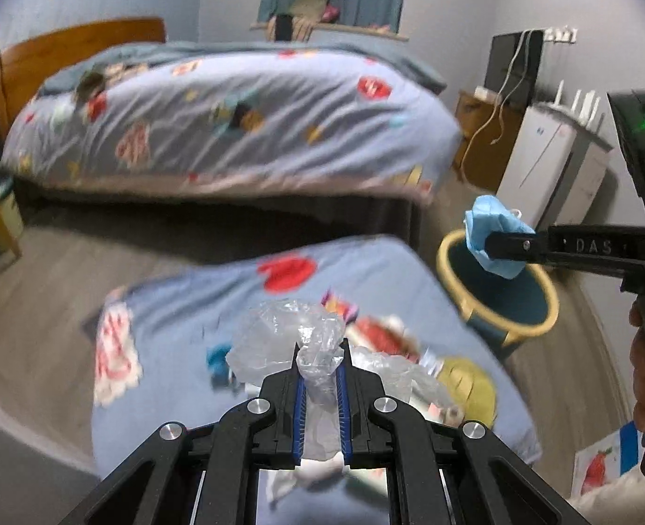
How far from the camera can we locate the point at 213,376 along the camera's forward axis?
30.2 centimetres

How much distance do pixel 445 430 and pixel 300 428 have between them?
42mm

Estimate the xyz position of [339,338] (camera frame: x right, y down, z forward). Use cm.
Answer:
(0.7, 3.2, 11.8)

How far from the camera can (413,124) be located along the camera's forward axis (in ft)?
1.591

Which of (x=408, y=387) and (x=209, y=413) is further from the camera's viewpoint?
(x=209, y=413)

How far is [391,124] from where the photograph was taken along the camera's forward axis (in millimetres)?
500

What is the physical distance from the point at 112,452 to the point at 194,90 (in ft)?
2.522

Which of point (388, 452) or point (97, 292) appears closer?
point (388, 452)

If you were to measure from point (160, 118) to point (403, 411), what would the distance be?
84.1cm

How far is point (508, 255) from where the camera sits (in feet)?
0.527

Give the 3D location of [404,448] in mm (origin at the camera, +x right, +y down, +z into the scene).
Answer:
(20, 44, 57)

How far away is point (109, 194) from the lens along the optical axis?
0.802 meters

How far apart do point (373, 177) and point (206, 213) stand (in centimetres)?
65.7

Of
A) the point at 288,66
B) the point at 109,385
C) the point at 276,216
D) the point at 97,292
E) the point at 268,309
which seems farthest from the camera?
the point at 276,216

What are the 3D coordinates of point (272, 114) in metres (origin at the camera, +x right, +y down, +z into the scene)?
(-0.113, -0.336, 0.586)

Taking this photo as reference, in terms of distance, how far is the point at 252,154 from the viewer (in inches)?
24.33

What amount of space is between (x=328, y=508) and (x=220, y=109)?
0.769 m

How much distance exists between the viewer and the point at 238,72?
1.915 ft

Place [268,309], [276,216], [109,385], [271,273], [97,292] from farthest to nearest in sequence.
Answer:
[276,216] > [97,292] > [271,273] > [109,385] > [268,309]

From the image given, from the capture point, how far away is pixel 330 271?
450 millimetres

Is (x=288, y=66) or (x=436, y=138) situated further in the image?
(x=288, y=66)

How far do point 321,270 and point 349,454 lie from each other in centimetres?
38.9

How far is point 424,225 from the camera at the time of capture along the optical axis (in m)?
1.049
